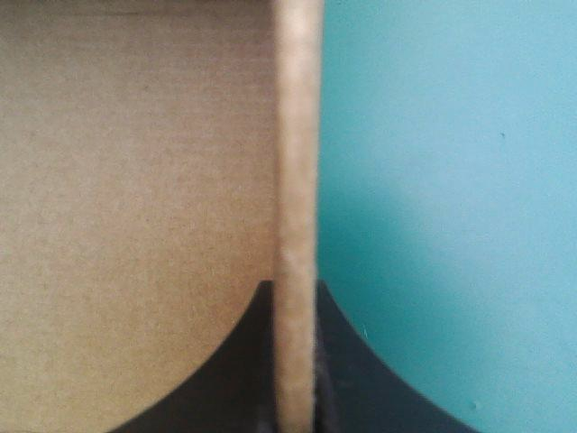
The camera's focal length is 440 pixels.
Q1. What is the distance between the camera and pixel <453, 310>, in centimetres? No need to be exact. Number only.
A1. 28

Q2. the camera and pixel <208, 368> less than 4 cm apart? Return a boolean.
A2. False

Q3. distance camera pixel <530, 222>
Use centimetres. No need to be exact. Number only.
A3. 28

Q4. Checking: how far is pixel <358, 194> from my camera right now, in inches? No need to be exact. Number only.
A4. 12

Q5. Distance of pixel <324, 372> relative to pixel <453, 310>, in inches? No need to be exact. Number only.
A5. 9

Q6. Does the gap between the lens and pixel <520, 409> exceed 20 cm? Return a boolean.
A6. True

